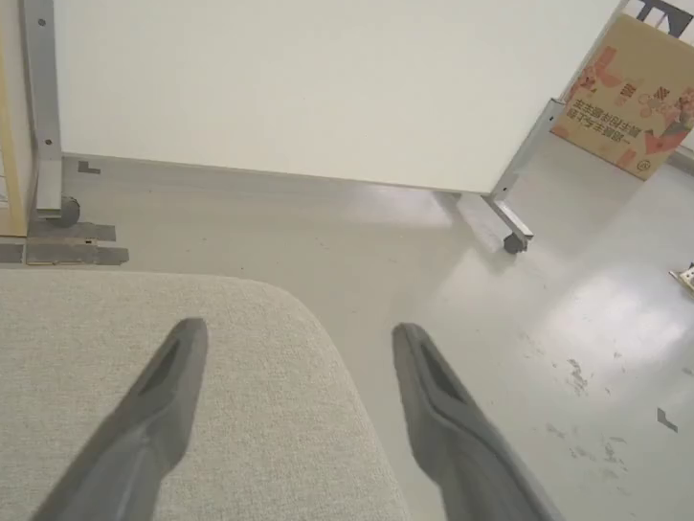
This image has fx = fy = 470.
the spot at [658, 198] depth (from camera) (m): 2.06
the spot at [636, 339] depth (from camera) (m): 1.24
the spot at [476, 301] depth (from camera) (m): 1.15
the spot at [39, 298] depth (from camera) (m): 0.32
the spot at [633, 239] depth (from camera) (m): 1.68
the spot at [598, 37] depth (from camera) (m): 1.17
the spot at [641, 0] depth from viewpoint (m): 2.32
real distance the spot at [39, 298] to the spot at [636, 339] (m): 1.32
